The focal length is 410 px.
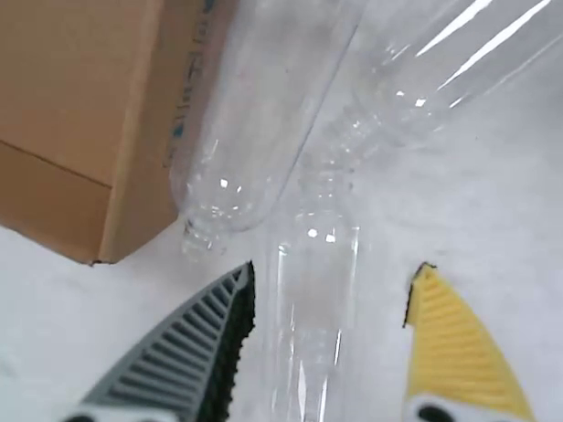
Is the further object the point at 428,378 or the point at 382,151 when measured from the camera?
the point at 382,151

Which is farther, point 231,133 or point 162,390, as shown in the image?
point 231,133

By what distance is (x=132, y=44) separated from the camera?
0.601ft

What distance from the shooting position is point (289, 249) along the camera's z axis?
0.188 metres

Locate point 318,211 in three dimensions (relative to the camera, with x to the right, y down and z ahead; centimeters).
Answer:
(1.6, 0.0, 17.9)

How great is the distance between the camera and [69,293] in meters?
0.233

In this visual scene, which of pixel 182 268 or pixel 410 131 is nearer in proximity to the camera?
pixel 410 131

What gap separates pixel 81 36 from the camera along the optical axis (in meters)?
0.190

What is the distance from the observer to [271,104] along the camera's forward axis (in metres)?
0.171

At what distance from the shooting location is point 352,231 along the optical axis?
17.8 centimetres

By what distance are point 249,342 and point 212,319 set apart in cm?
11.3

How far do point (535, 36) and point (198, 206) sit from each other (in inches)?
5.85

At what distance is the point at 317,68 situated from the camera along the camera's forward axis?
163 millimetres

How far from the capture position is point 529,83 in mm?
147

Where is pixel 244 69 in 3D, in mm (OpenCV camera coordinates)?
(-15, -58, 170)

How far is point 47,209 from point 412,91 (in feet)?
0.512

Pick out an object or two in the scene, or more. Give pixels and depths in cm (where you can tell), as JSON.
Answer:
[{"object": "clear bottle", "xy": [313, 304]}, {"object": "cardboard box", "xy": [76, 112], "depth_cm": 20.2}]

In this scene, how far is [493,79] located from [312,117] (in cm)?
6.7
